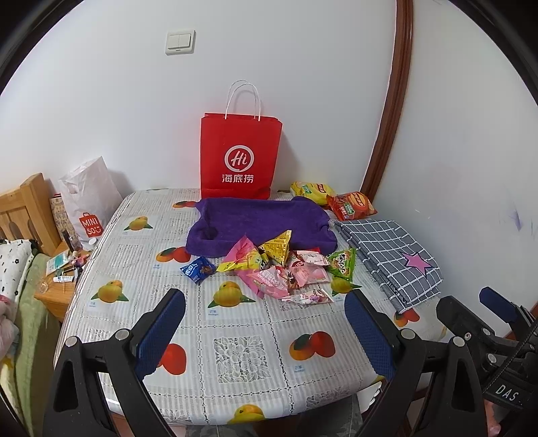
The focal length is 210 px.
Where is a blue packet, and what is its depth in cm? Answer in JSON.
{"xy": [200, 267], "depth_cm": 39.9}
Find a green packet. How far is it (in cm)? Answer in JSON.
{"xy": [340, 261], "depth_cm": 43.5}
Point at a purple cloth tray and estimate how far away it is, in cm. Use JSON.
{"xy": [227, 219], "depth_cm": 57.1}
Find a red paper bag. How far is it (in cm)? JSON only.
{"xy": [238, 146], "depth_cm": 54.3}
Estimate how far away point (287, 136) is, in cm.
67.1
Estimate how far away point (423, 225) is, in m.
0.586
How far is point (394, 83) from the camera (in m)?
0.533
